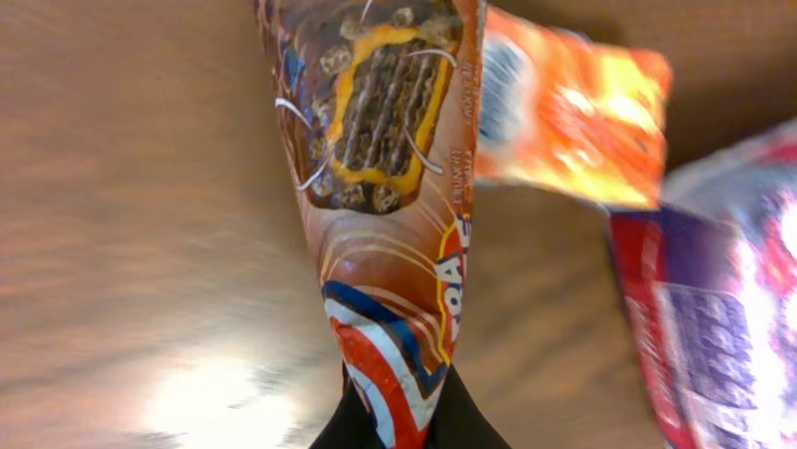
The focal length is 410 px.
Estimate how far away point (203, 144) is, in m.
0.139
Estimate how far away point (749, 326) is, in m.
0.123
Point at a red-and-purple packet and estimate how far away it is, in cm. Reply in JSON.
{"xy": [710, 326], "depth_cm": 13.1}
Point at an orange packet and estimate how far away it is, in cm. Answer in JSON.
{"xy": [579, 114], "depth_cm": 13.0}
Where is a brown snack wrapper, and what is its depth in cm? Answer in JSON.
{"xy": [387, 187], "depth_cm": 6.7}
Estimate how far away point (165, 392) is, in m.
0.143
